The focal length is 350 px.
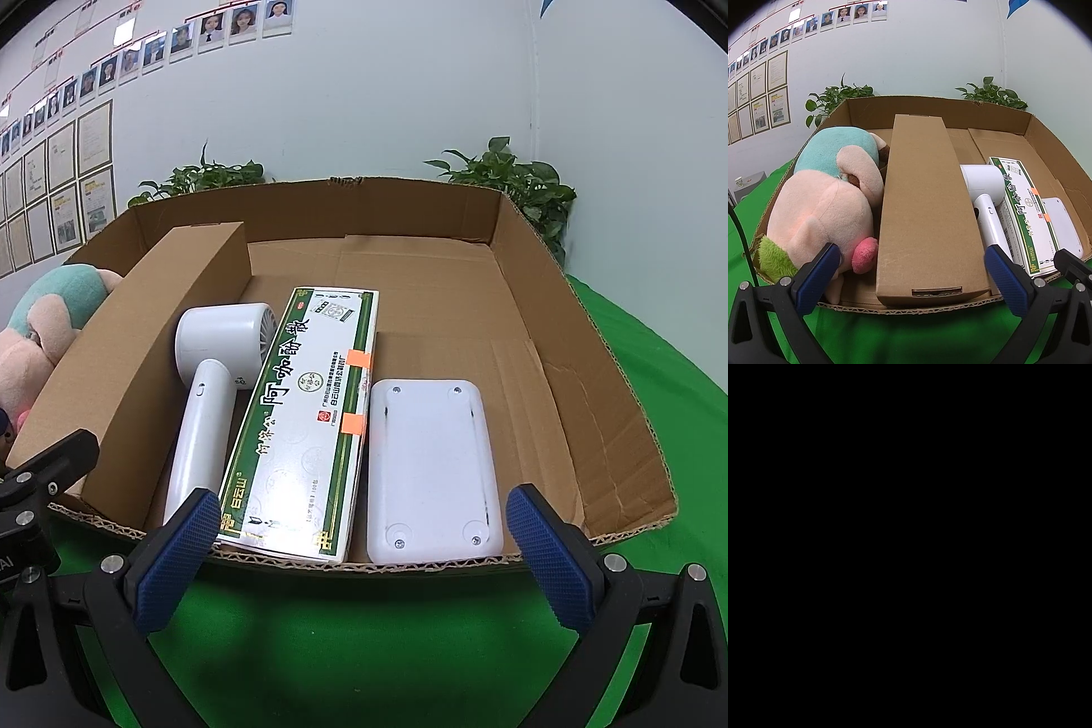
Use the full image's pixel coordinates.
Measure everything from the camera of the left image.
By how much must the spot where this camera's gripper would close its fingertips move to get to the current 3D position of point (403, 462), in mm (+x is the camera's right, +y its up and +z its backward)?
(16, 1, -26)

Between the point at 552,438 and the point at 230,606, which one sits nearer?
the point at 230,606

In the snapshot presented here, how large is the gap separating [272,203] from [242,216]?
36 mm

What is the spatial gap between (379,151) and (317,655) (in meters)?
1.27

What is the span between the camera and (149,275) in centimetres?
21.8

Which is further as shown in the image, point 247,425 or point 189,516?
point 247,425

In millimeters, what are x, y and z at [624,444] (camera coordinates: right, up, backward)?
(137, -39, -141)

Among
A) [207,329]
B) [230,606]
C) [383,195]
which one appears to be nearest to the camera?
[230,606]

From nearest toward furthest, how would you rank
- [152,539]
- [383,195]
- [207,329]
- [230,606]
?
[152,539] → [230,606] → [207,329] → [383,195]

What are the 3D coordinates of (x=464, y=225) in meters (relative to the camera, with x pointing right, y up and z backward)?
(0.112, 0.157, -0.355)

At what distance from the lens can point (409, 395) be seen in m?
0.18

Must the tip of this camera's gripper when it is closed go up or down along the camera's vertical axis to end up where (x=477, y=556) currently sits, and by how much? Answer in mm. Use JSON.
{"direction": "down", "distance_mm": 31}

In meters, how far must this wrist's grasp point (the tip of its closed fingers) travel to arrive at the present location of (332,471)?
0.02

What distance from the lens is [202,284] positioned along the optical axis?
0.727 ft

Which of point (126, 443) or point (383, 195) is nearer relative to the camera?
point (126, 443)

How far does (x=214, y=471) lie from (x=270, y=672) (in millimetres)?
100

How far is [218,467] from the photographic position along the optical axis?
0.506 ft

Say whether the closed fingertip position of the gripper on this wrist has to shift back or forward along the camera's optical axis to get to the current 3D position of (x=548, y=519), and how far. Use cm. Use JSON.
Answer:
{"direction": "back", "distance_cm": 4.9}

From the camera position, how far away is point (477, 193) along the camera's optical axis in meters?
0.33

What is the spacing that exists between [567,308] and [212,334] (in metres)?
0.23

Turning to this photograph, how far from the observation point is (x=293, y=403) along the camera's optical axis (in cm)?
16.7

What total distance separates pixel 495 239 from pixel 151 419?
366mm

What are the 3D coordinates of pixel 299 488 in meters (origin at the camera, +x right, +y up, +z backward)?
(-0.027, -0.052, -0.138)

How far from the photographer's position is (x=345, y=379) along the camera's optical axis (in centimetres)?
17.8

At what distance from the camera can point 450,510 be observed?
0.442 feet

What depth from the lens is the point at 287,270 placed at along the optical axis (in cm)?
32.3

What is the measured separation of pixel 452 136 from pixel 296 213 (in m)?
0.96
